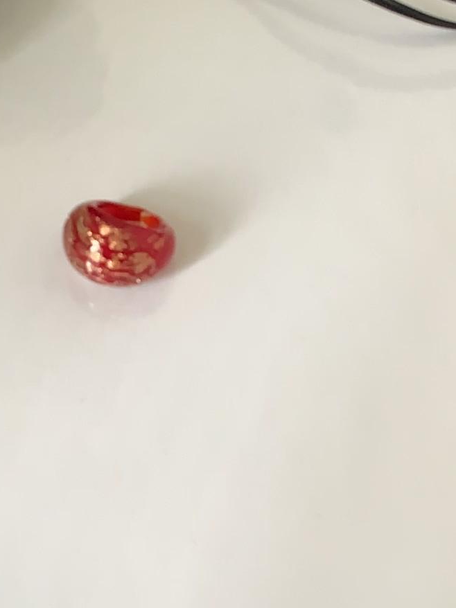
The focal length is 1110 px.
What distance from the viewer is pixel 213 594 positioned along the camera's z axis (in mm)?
244

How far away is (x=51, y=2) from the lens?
13.1 inches

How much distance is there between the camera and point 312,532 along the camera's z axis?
0.83ft

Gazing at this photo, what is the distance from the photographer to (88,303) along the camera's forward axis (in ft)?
0.92

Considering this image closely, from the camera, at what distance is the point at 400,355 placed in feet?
0.90

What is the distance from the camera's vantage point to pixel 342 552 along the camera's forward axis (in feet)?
0.82

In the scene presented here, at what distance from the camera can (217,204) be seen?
0.98ft

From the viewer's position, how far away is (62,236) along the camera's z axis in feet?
0.94

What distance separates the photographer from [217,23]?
33 centimetres

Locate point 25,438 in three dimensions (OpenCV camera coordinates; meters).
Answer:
(-0.05, 0.03, 0.26)

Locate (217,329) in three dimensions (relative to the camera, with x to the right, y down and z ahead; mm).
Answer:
(-2, 6, 276)

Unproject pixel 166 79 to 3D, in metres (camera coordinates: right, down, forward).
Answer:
(-0.02, -0.07, 0.32)
